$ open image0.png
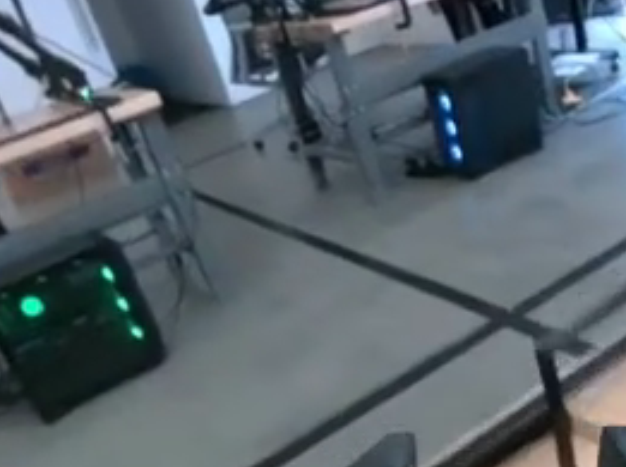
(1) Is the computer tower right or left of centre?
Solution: right
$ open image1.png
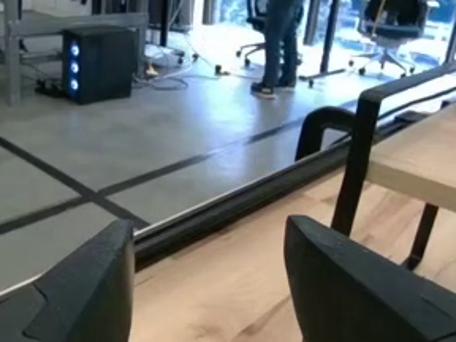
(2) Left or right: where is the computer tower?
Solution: left
